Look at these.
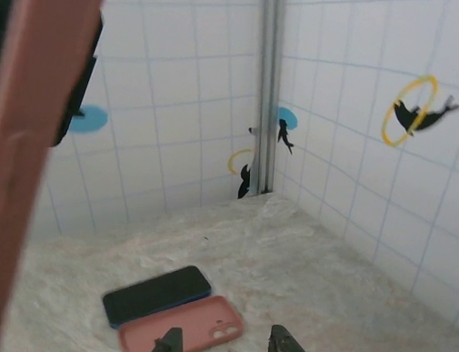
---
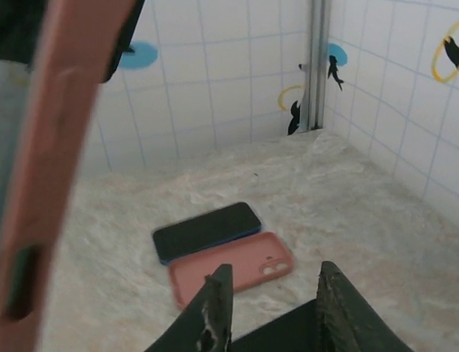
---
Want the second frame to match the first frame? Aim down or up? Up
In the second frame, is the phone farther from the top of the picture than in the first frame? No
